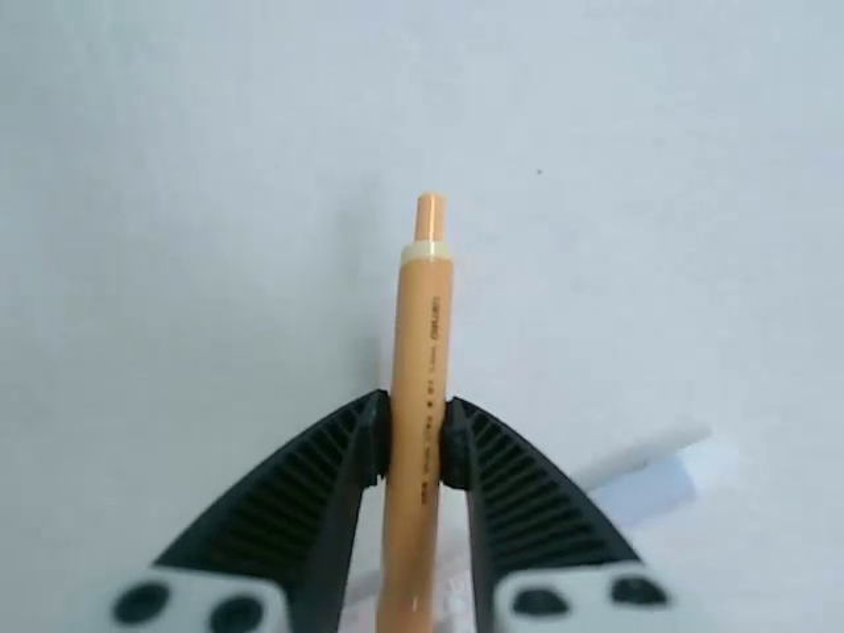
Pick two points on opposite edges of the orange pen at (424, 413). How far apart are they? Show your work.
Actual span ≈ 1.2 cm
Edge pixels: (390, 411), (444, 415)
Span in the image = √((444 - 390)² + (415 - 411)²) = 54 px
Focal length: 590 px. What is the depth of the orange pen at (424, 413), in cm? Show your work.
Distance from the camera = focal length · actual span / span in the image = 590 · 1.2 / 54 = 13.1 cm
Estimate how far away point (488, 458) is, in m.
0.112
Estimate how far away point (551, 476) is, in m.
0.104
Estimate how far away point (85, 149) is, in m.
0.146
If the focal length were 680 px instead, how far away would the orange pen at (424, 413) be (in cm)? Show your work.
Distance from the camera = focal length · actual span / span in the image = 680 · 1.2 / 54 = 15.1 cm
